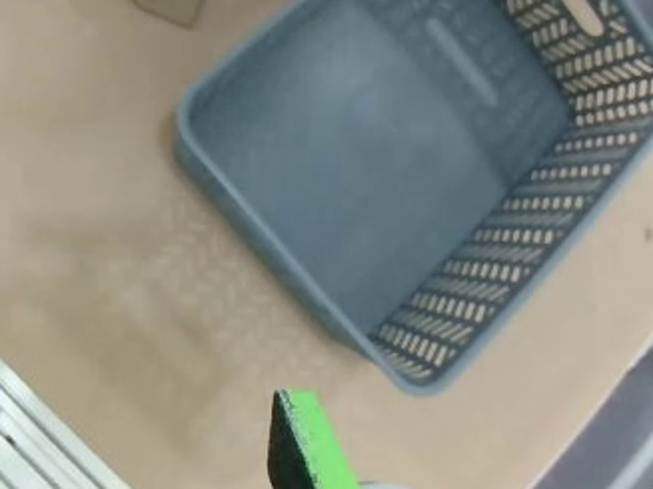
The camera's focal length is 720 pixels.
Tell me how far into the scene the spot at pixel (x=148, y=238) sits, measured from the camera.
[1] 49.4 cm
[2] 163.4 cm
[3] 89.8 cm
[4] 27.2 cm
1
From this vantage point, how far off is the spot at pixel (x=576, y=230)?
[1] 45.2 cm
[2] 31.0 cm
1
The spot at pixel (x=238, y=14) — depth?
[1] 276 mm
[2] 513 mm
2
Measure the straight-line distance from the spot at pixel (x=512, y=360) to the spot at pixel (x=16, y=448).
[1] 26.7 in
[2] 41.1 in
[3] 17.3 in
3
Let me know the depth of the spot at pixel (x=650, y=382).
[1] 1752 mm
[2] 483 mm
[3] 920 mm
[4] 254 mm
1
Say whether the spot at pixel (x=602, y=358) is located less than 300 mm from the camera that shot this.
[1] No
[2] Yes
1
